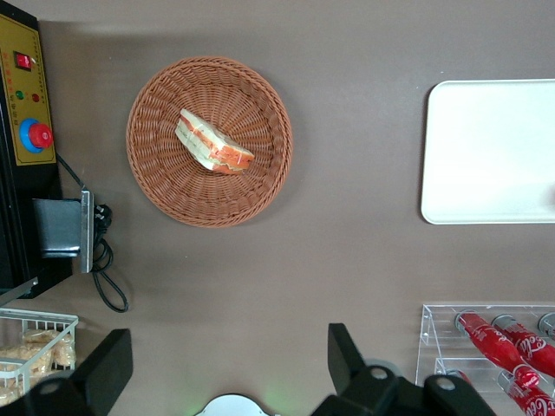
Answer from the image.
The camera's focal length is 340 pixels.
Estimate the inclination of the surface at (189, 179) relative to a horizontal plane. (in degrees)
12
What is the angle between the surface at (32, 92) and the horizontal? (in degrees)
86
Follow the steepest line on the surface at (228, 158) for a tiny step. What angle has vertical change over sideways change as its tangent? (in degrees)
57
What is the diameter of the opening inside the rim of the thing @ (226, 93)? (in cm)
27
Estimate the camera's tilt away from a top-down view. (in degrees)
11
